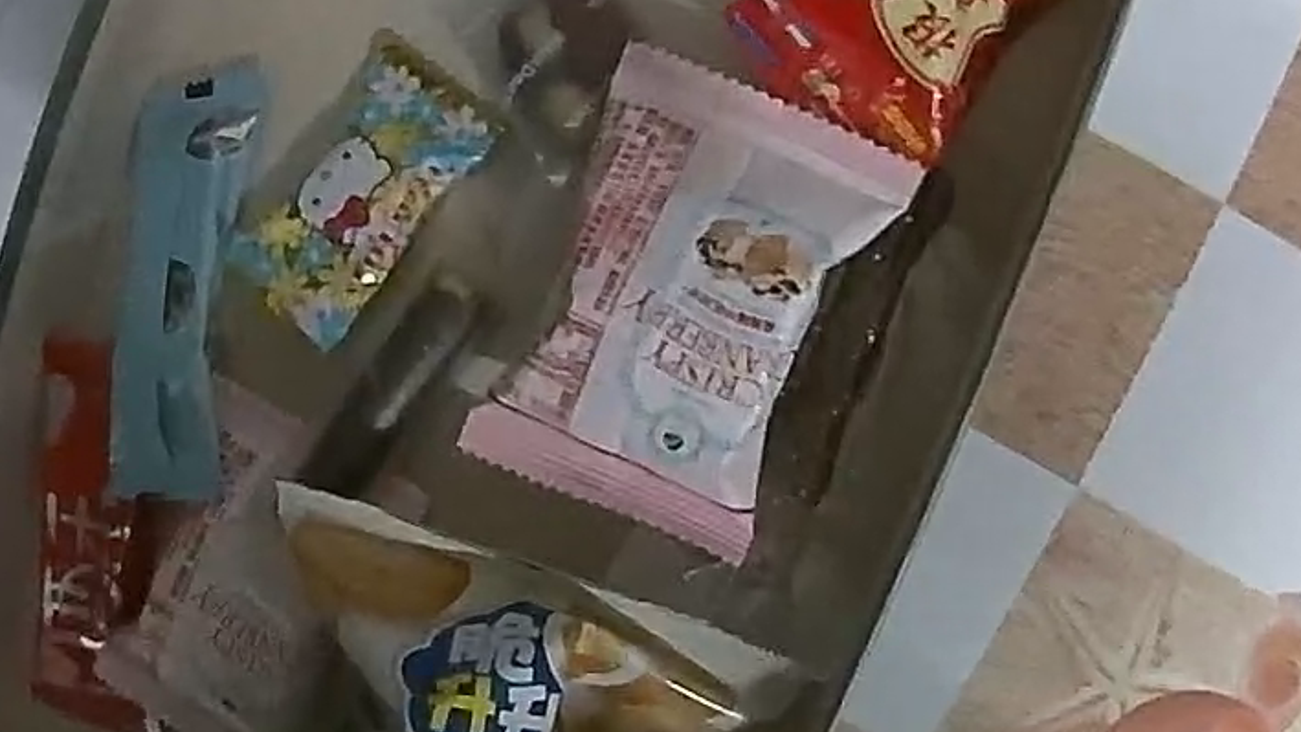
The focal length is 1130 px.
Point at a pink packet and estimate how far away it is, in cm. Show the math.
Position in the image: (720, 200)
Edges: (605, 506), (778, 101)
Apparent size = √((778 - 605)² + (506 - 101)²) = 440 px
Physical size ≈ 8.3 cm
Distance from the camera = focal length · physical size / apparent size = 1130 · 8.3 / 440 = 21.3 cm
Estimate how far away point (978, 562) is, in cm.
22.6
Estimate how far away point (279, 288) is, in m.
0.230
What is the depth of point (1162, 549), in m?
0.222
